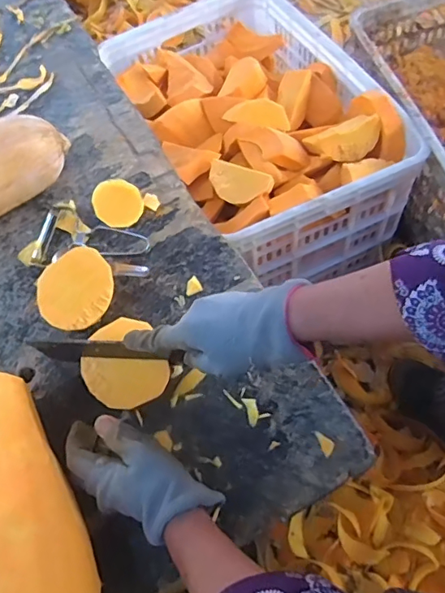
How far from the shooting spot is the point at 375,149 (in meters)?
0.727

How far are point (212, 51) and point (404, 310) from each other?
737 mm

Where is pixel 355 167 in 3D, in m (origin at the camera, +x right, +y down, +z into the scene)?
(0.188, -0.182, 0.709)

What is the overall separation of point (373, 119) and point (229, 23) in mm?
418

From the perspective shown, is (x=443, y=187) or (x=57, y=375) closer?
(x=57, y=375)

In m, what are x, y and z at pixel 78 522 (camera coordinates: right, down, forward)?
(-0.120, 0.188, 0.422)

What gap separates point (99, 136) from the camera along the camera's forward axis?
2.429 feet

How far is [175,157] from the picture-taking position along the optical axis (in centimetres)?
74.7

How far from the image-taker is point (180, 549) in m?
0.383

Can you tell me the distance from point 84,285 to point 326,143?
394 mm

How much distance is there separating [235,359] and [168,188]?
0.338 m

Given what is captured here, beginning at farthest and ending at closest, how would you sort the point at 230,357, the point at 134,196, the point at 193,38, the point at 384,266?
the point at 193,38 → the point at 134,196 → the point at 230,357 → the point at 384,266

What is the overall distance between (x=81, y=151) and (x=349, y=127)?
388mm

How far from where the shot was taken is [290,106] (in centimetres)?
78.1

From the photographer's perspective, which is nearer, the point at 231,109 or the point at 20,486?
the point at 20,486

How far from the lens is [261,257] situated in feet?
2.467

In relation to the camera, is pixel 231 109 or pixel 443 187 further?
pixel 231 109

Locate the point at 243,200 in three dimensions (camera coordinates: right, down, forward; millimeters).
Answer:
(29, -133, 693)

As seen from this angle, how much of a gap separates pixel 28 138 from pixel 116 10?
73.2 centimetres

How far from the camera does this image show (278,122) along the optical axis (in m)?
0.734

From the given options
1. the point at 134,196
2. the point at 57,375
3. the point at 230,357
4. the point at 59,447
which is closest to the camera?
the point at 230,357

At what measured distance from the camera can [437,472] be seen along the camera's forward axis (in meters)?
0.728

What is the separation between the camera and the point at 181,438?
0.512 meters
